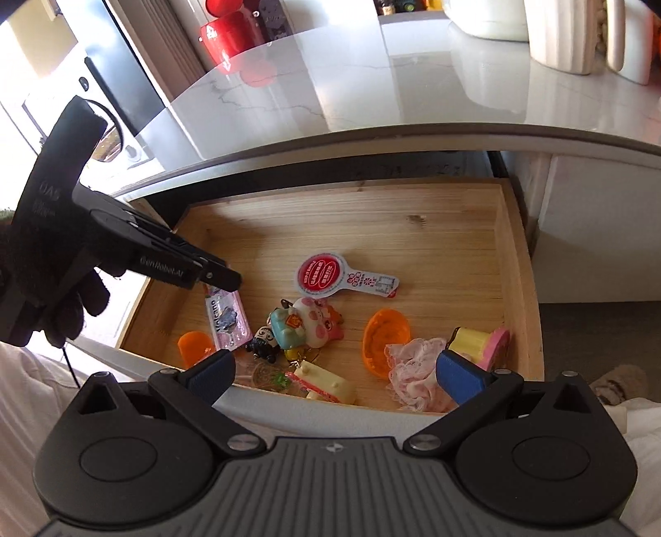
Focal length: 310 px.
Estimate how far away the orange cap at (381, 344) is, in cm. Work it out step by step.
Physical size: about 5.6 cm
Edge pixels: (367, 370), (399, 312)
Size in the image = sqrt((399 - 367)^2 + (370 - 312)^2) = 66 px
Depth = focal length * physical size / size in the image = 310 * 5.6 / 66 = 26.3 cm
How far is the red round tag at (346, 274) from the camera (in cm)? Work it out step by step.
Physical size: about 9.4 cm
Edge pixels: (296, 276), (386, 274)
Size in the image = sqrt((386 - 296)^2 + (276 - 274)^2) = 90 px
Depth = focal length * physical size / size in the image = 310 * 9.4 / 90 = 32.4 cm
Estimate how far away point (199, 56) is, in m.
1.234
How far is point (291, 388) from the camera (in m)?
0.265
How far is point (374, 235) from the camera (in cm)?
34.1
